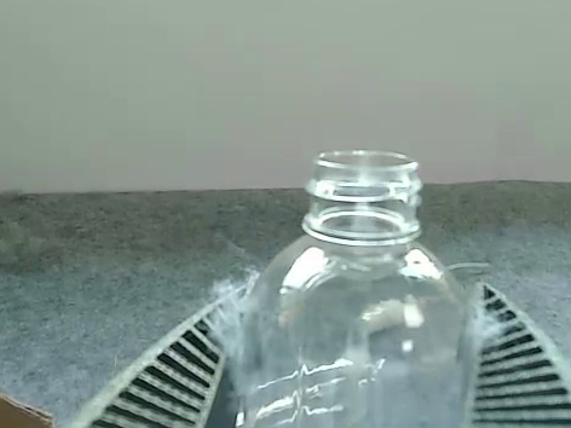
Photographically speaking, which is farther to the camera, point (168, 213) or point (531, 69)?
point (531, 69)

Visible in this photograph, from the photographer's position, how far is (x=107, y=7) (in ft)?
1.277

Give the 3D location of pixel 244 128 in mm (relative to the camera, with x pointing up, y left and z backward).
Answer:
(73, 35, -468)

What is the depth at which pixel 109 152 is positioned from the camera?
1.454 feet

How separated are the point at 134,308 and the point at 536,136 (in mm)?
448

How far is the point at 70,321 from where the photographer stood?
0.317 metres

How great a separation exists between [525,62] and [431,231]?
0.195 m

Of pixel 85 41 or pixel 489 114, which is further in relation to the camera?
pixel 489 114

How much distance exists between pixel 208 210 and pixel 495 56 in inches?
11.78

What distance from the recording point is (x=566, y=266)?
0.450m

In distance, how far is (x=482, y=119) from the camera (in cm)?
54.1

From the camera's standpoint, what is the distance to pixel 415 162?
0.540m

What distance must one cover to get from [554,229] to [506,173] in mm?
98

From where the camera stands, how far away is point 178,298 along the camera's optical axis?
34.9 centimetres

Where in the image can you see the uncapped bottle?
[363,336]

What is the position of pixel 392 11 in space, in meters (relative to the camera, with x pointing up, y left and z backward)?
(0.168, -0.089, -0.455)

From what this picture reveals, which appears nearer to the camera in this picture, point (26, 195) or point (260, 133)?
point (26, 195)

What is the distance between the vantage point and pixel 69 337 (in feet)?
1.001
